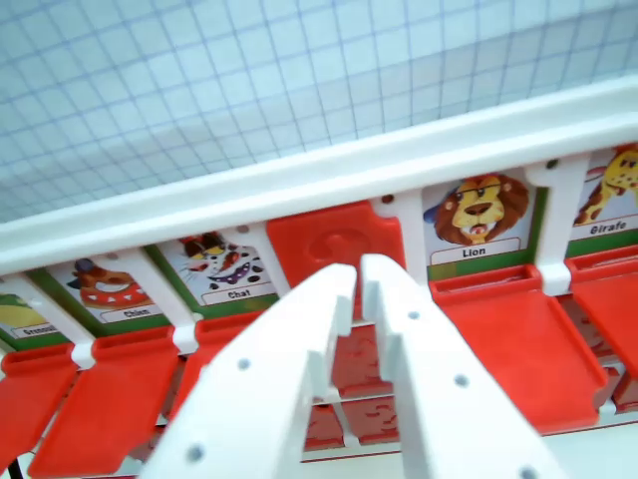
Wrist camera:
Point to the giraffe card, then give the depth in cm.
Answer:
(x=613, y=195), 8 cm
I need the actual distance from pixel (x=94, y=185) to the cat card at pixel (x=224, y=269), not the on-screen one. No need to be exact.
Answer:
Just about 3 cm.
